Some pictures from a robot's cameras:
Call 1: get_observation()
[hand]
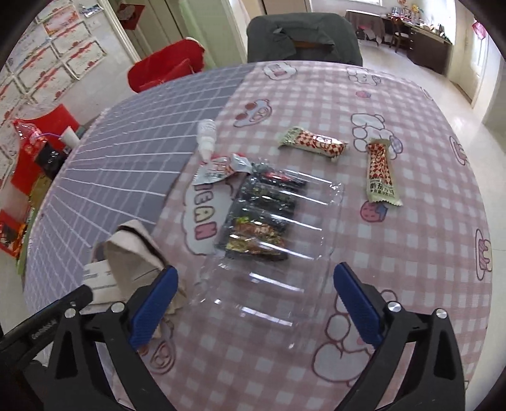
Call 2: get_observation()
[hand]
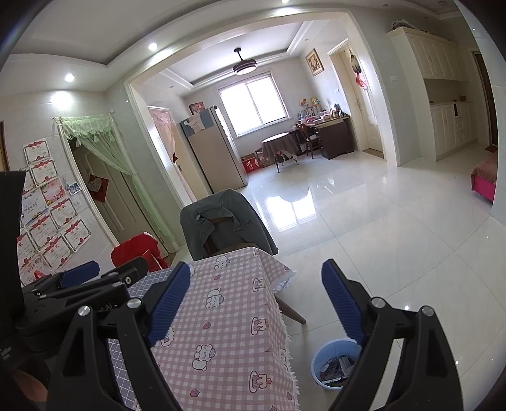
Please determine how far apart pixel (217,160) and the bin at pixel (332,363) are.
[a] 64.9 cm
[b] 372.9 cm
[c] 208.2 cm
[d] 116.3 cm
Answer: [b] 372.9 cm
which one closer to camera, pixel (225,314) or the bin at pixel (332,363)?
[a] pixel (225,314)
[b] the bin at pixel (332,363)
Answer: [a] pixel (225,314)
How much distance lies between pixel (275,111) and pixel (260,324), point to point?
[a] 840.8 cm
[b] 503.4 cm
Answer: [b] 503.4 cm
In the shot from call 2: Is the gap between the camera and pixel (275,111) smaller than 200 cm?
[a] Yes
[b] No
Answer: [b] No
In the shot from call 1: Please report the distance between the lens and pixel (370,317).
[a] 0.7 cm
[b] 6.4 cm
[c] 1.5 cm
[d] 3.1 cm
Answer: [b] 6.4 cm
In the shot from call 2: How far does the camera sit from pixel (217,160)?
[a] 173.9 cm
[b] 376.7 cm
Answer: [b] 376.7 cm
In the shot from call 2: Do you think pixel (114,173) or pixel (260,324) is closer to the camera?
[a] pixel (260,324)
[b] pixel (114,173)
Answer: [a] pixel (260,324)
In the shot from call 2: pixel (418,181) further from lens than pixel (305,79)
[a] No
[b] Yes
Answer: [a] No
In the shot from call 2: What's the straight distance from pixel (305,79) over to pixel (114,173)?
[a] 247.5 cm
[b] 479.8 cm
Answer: [b] 479.8 cm
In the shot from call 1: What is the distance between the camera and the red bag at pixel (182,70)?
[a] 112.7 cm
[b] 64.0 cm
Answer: [b] 64.0 cm
